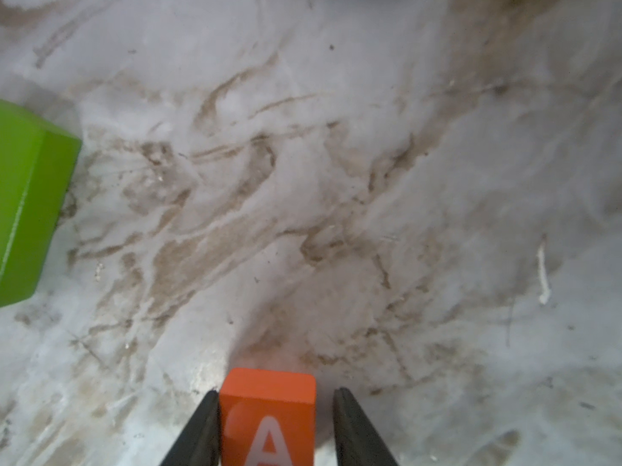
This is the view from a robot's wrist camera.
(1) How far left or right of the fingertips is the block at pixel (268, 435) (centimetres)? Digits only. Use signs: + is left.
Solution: 0.3
